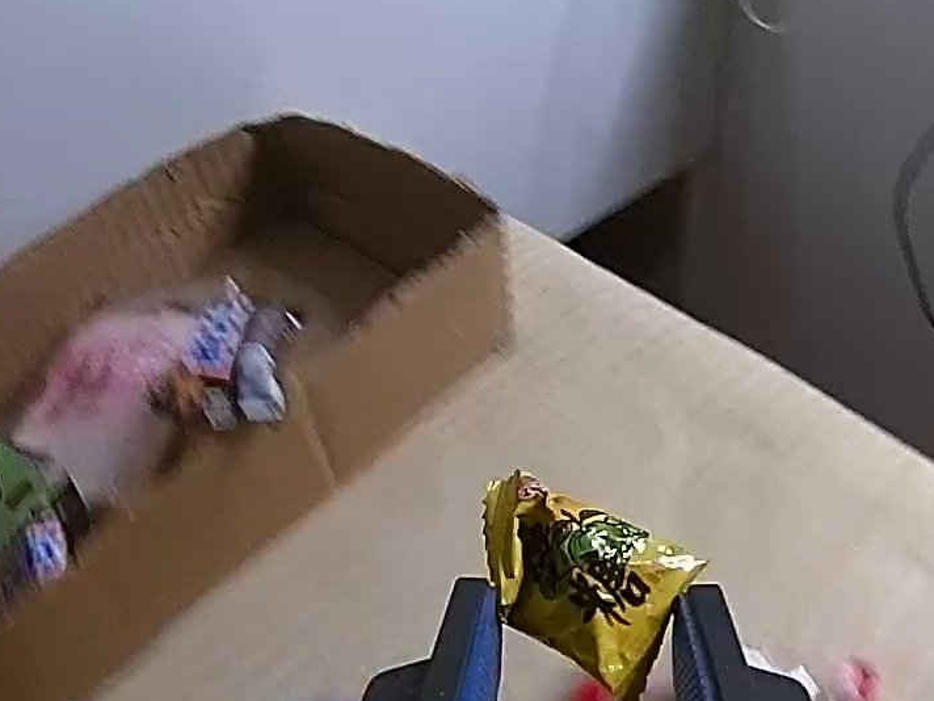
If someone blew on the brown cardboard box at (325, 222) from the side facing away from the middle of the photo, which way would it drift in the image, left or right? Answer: right
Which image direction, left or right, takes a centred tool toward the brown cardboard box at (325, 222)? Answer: left
